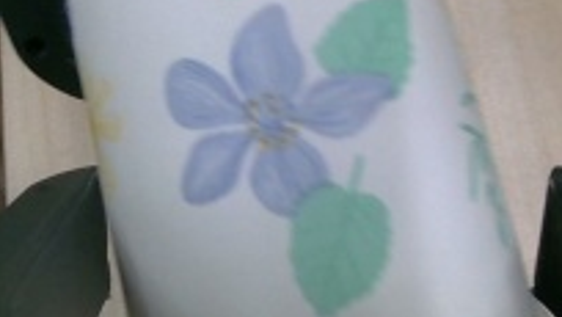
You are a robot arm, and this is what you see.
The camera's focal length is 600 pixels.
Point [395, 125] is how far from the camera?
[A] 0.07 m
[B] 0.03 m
A
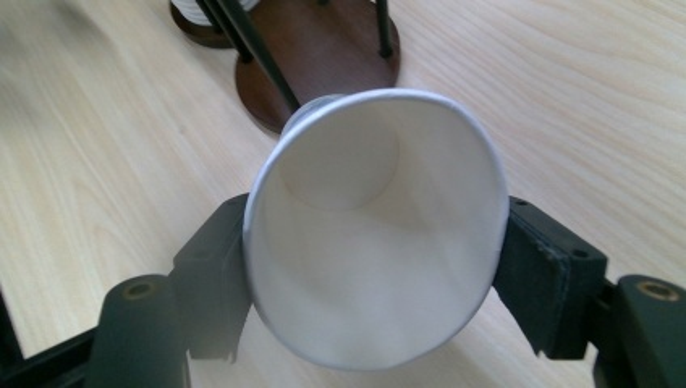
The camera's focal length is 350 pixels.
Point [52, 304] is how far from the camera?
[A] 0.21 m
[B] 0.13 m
A
